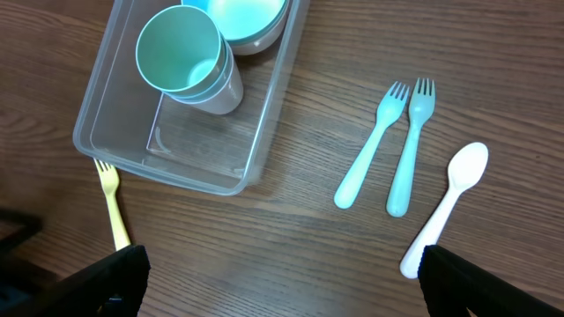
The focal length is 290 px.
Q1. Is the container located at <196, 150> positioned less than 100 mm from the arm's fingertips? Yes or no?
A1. no

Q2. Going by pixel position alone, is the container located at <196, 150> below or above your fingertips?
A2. above

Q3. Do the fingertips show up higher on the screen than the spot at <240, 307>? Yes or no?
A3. yes

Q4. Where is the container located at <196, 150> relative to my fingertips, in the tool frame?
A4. 106 mm to the left, 71 mm down, 260 mm forward

